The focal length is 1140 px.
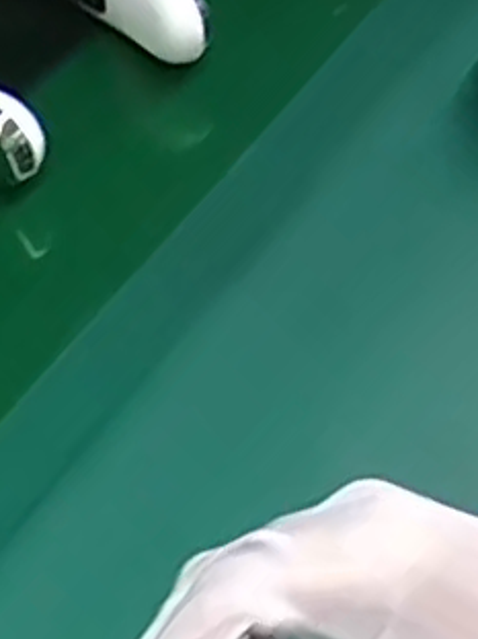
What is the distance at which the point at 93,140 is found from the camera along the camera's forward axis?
683mm

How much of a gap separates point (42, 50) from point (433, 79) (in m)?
0.251

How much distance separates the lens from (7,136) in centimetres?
56.2

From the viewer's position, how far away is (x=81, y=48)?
678 millimetres

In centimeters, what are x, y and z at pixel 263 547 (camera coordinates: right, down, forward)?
(0.6, 6.1, 30.9)

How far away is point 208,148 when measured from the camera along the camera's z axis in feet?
2.297

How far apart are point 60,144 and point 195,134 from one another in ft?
0.274

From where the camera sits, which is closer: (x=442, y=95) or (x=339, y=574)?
(x=339, y=574)

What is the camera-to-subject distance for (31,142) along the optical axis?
0.566m

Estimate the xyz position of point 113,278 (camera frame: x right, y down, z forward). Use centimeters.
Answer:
(-7.7, -2.5, 69.9)

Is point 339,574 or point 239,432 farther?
point 239,432

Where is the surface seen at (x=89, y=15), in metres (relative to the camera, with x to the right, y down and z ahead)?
(-0.090, -0.183, 0.678)

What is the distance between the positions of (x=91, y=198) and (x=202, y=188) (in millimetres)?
69

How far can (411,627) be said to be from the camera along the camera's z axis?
0.304m

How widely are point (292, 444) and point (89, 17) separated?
0.296 metres

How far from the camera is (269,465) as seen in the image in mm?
736

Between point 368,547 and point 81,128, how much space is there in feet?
1.413

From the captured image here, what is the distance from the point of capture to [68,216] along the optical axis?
0.685 metres

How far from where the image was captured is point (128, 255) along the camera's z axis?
27.51 inches

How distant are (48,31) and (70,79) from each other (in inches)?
1.35
